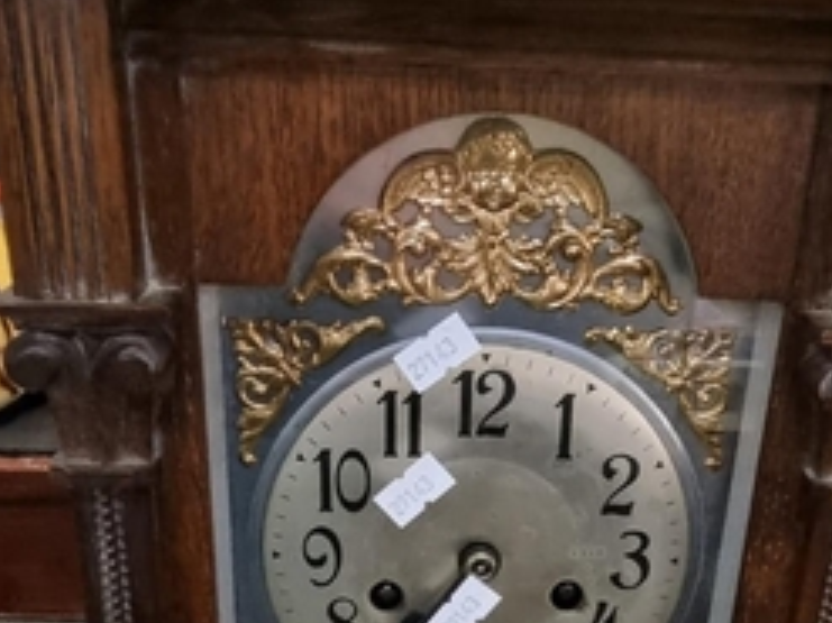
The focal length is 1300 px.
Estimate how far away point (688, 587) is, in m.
0.437
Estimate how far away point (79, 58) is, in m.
0.351
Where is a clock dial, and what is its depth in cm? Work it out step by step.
Position in the image: (493, 527)
Edge pixels: (264, 584), (695, 503)
Size in the image = √((695 - 264)² + (584 - 503)²) = 439 px
Real size ≈ 14.4 cm
Distance from the camera = focal length · real size / size in the image = 1300 · 14.4 / 439 = 42.6 cm
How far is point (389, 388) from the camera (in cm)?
40.7
